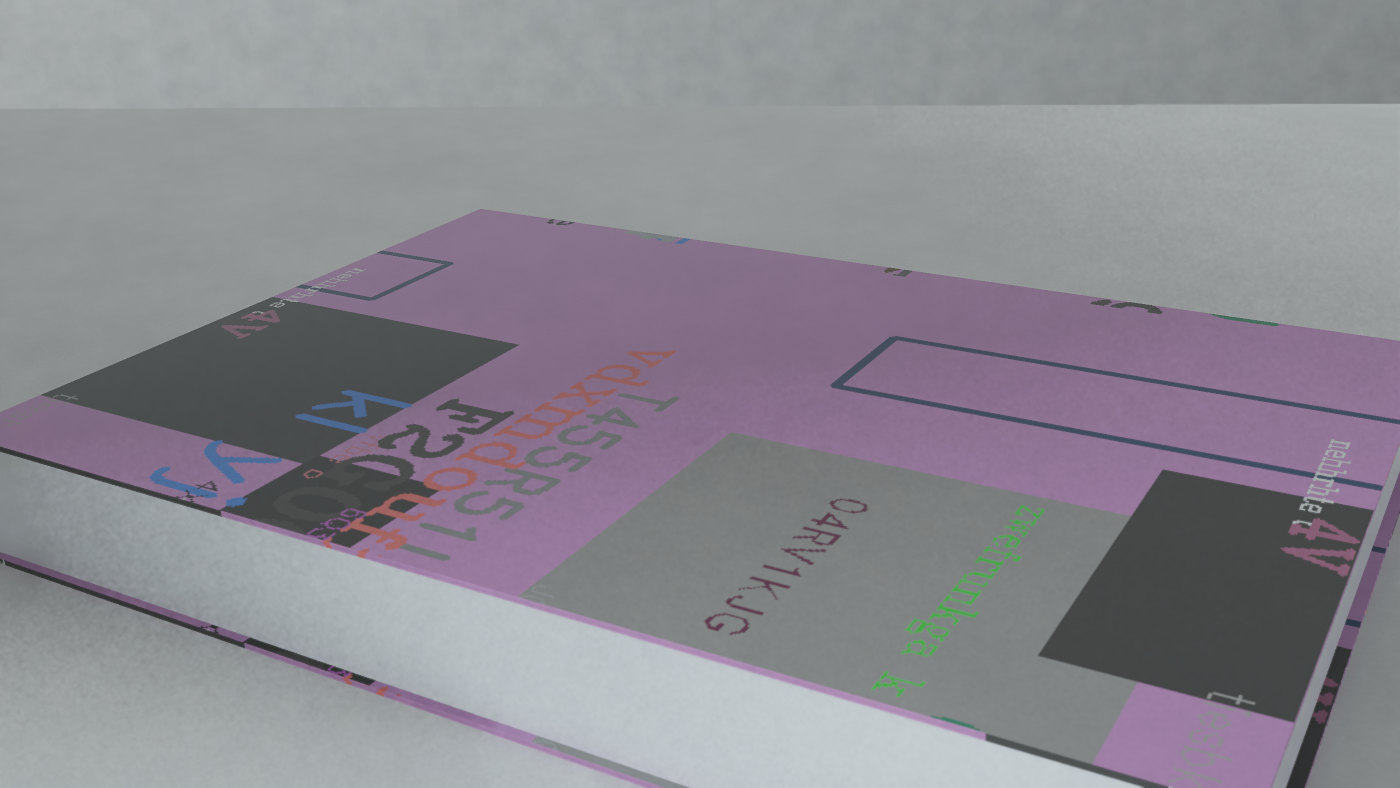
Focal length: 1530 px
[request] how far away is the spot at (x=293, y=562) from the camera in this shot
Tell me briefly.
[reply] Roughly 0.213m.
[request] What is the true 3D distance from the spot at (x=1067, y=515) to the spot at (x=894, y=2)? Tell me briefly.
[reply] That's roughly 3.227m.
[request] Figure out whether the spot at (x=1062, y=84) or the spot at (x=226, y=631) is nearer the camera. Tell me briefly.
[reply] Looks like the spot at (x=226, y=631).
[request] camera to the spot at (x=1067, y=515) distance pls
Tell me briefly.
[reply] About 0.204m.
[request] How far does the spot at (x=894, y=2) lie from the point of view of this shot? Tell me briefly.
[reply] Estimated at 3.293m.
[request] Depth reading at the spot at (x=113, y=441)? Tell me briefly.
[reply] I'd estimate 0.237m.
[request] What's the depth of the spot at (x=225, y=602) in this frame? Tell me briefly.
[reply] The depth is 0.224m.
